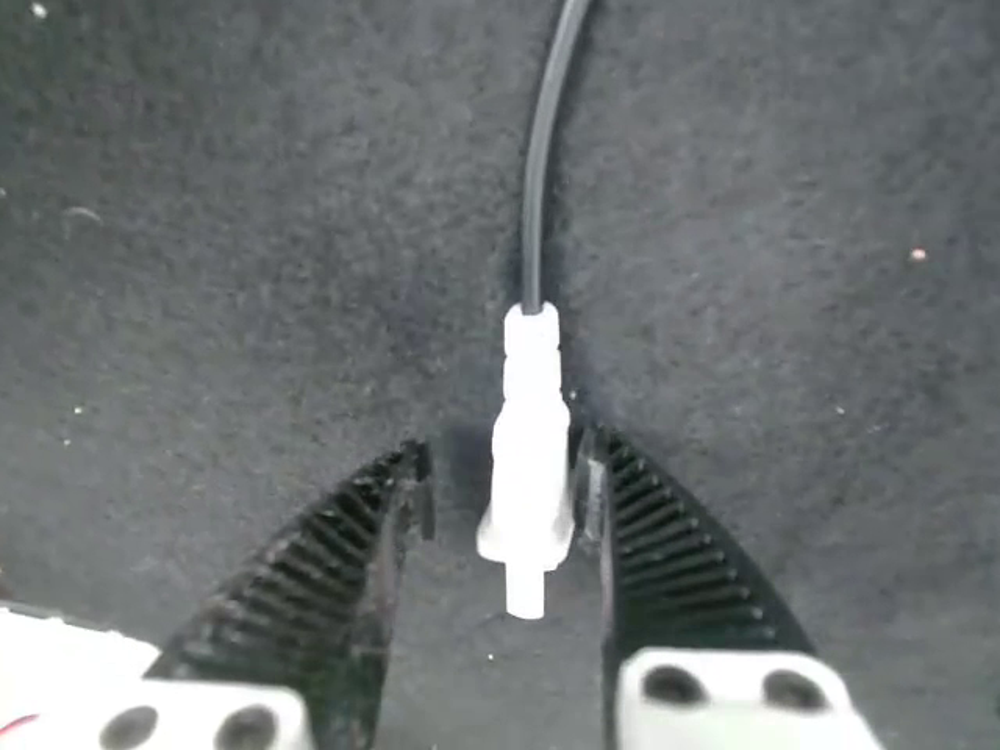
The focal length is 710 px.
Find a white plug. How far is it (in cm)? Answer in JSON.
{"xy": [525, 530], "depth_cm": 12.0}
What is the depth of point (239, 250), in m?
0.112
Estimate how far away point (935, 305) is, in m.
0.103
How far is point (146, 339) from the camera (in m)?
0.125
